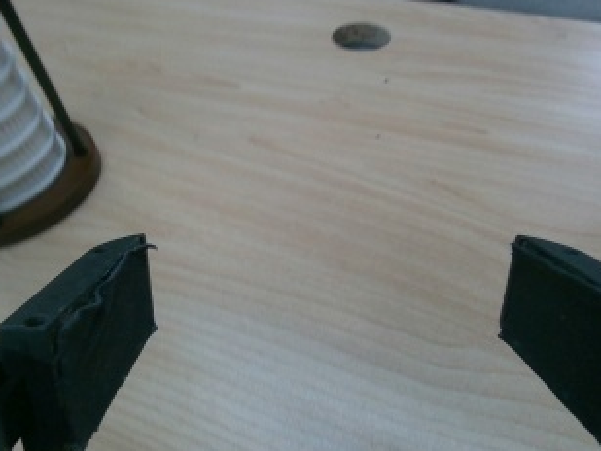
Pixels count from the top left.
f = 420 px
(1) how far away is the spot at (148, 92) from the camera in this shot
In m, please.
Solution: The camera is 0.312 m from the spot at (148, 92).
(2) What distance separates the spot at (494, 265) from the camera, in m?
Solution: I'd say 0.206 m.
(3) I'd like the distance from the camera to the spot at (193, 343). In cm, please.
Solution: Depth: 18.3 cm.
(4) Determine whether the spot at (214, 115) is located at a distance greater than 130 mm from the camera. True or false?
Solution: true
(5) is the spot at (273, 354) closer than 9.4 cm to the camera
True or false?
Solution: false
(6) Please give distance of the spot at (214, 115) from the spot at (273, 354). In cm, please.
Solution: My estimate is 17.9 cm.
